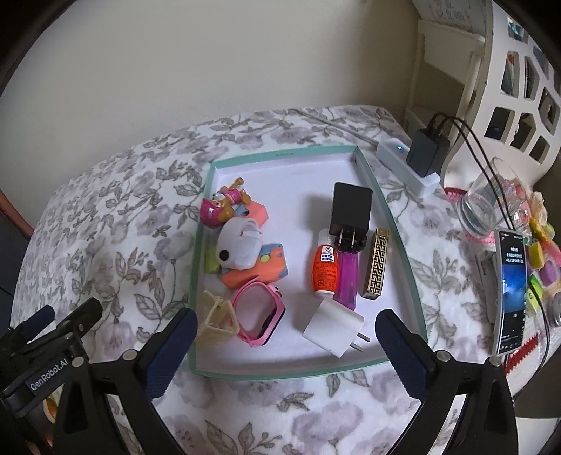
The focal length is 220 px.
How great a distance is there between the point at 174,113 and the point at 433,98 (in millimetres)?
693

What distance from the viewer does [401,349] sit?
74mm

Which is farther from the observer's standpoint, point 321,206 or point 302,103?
point 302,103

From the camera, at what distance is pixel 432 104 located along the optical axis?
1.290 ft

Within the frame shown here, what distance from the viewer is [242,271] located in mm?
216

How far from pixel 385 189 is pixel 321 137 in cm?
15.8

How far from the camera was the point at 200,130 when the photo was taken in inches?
16.71

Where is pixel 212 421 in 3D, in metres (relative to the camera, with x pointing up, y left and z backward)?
(-0.182, 0.075, -0.161)

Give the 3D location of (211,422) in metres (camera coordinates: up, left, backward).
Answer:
(-0.184, 0.076, -0.160)

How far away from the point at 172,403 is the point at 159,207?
29.4 cm

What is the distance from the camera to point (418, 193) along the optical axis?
269 mm

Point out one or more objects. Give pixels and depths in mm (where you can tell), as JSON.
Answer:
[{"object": "pink watch", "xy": [259, 315], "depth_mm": 214}, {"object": "cream clip", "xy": [217, 320], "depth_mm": 187}, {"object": "phone", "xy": [512, 291]}, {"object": "white toy", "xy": [238, 249], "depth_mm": 188}, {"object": "black charger", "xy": [351, 212], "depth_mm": 201}, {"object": "purple lighter", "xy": [346, 277], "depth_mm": 215}]

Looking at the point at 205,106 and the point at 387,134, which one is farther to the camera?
the point at 205,106

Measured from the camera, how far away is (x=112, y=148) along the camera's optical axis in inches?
18.10

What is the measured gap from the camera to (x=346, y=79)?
38.3cm

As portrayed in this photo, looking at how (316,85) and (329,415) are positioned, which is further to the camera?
(316,85)

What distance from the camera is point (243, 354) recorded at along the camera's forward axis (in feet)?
0.645

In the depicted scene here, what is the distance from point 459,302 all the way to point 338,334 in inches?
6.61
